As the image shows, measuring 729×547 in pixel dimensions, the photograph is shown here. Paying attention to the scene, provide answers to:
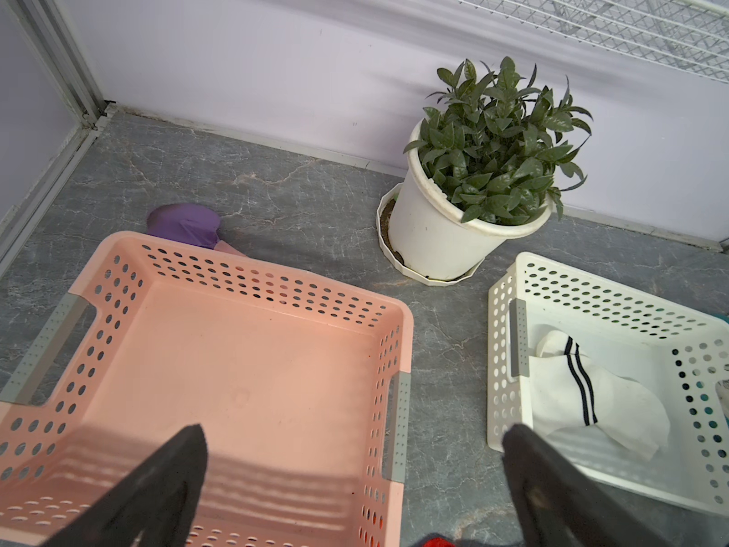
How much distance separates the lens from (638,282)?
20.95 inches

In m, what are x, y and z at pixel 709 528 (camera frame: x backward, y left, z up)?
(-0.380, -0.398, -0.276)

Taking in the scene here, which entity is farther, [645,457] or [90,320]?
[645,457]

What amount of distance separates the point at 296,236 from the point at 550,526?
0.38 m

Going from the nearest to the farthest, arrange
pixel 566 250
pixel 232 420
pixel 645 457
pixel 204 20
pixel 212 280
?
pixel 232 420
pixel 212 280
pixel 204 20
pixel 645 457
pixel 566 250

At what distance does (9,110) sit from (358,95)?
0.44 meters

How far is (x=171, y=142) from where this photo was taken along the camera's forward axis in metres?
0.43

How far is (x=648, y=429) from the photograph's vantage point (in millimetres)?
387

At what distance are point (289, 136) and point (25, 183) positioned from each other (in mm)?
360

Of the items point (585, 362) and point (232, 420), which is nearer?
point (232, 420)

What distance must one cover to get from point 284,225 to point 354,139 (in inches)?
7.53

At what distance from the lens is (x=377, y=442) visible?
29.1 centimetres

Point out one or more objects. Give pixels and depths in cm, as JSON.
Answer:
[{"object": "pink basket", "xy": [258, 271], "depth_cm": 30.3}]

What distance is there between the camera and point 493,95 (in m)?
0.30

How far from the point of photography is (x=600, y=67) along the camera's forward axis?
1.316 ft

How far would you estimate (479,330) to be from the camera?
41.9 cm

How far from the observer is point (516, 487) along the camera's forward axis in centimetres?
9.3

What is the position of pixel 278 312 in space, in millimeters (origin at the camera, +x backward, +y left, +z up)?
(-357, 102, -43)
